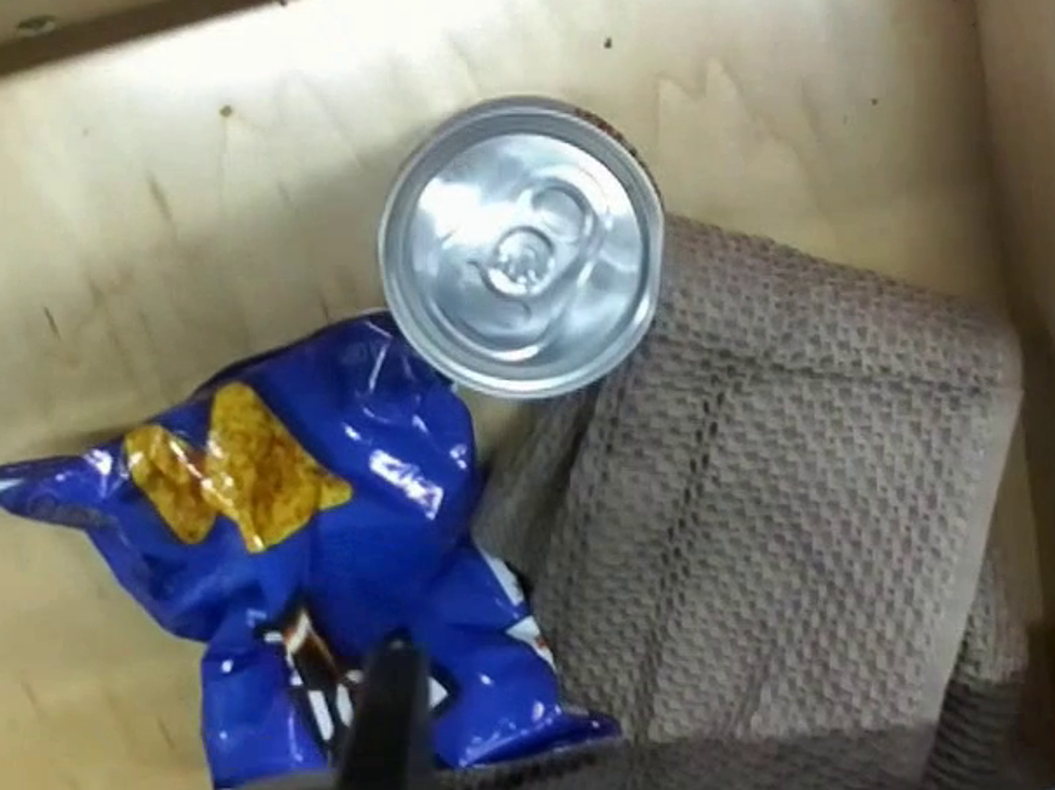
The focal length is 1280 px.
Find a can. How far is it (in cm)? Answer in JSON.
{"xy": [518, 238], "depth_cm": 24.1}
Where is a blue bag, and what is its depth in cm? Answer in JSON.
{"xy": [271, 511], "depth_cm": 30.7}
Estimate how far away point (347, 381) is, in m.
0.310
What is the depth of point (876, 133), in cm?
33.0
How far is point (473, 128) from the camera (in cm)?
23.5
